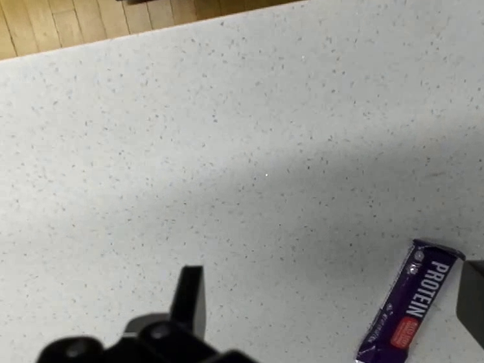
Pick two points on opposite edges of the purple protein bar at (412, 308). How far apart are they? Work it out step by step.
Physical size ≈ 3.9 cm
Edge pixels: (388, 296), (426, 316)
Size in the image = √((426 - 388)² + (316 - 296)²) = 43 px
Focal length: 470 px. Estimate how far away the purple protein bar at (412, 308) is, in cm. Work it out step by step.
Depth = focal length · physical size / size in the image = 470 · 3.9 / 43 = 42.6 cm
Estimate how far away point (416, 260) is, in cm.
43.0
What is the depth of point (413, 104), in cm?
39.8
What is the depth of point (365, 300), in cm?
46.0
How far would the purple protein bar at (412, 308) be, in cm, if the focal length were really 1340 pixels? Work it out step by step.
Depth = focal length · physical size / size in the image = 1340 · 3.9 / 43 = 121.5 cm
